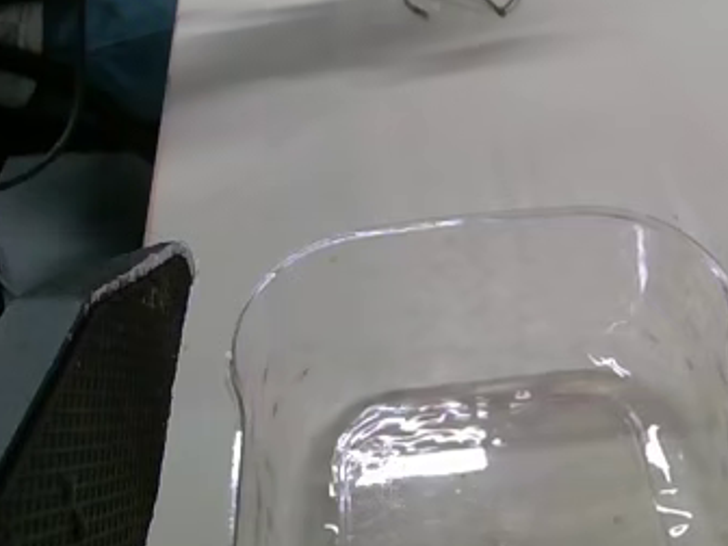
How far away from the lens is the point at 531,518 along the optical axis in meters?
0.286

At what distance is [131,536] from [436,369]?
0.246 metres

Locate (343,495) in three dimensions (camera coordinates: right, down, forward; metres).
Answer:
(-0.007, 0.076, 0.303)

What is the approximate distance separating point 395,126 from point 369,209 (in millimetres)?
55

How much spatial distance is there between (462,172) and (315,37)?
13.7 cm

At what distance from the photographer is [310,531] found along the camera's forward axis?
297 millimetres

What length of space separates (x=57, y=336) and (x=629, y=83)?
1.259 feet

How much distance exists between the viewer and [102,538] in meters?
0.075

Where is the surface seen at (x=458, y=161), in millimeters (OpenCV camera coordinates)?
(44, -53, 393)

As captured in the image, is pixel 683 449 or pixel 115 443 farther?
pixel 683 449

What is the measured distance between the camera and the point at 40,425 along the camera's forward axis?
6.5 cm

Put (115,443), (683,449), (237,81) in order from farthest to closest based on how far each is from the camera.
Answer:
(237,81) > (683,449) > (115,443)

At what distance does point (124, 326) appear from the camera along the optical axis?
81 mm

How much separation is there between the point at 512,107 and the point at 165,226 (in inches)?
6.88

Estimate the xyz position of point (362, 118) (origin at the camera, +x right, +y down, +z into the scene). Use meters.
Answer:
(0.000, -0.078, 0.421)

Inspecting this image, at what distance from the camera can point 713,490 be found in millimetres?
275

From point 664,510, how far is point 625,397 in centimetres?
4.2

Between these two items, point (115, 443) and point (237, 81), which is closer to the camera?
point (115, 443)

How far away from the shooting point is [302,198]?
394 millimetres

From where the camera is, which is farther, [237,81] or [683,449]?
[237,81]

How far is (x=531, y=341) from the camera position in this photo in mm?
319

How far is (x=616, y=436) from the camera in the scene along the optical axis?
0.299m

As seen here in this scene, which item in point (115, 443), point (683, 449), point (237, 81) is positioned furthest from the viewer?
point (237, 81)
